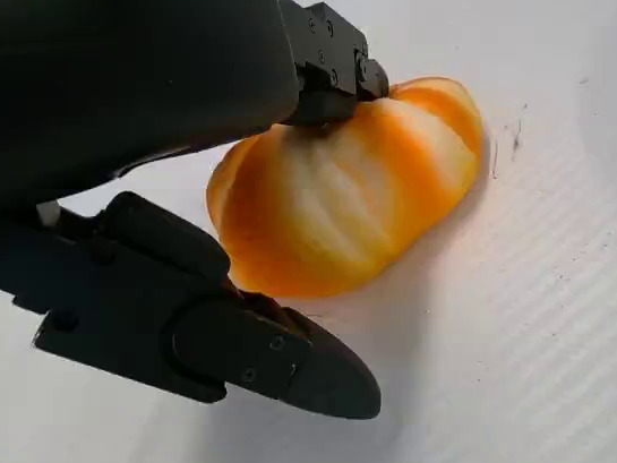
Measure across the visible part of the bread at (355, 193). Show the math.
Real size ~ 5.1 cm
Opposite edges: (333, 127), (382, 272)
Size in the image = sqrt((382 - 333)**2 + (272 - 127)**2) = 153 px
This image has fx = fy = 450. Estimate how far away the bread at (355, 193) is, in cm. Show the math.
Distance from the camera = focal length * real size / size in the image = 450 * 5.1 / 153 = 15.0 cm
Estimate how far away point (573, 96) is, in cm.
16.8
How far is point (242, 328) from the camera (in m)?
0.091
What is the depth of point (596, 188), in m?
0.139
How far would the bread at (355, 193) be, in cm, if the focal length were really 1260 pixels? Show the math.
Distance from the camera = focal length * real size / size in the image = 1260 * 5.1 / 153 = 42.0 cm
